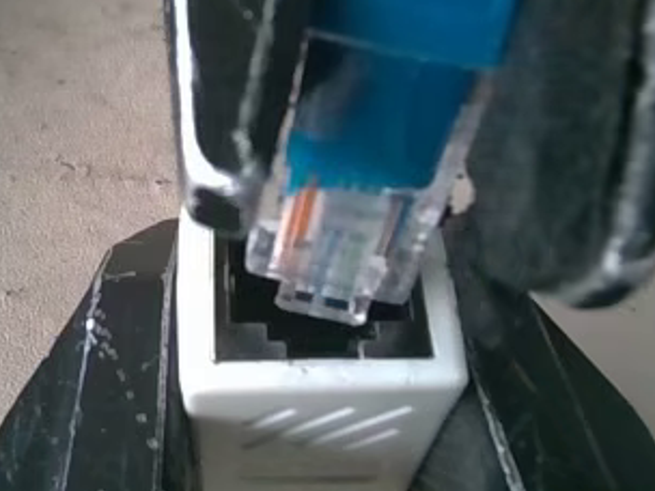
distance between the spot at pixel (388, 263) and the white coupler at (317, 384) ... 1.1 cm
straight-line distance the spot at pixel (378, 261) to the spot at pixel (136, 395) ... 2.1 cm
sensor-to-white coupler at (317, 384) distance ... 6.7 cm
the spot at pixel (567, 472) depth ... 6.5 cm
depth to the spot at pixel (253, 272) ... 7.1 cm
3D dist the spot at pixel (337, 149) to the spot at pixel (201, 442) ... 2.8 cm
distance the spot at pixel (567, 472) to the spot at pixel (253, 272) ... 2.8 cm
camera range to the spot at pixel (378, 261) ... 6.5 cm
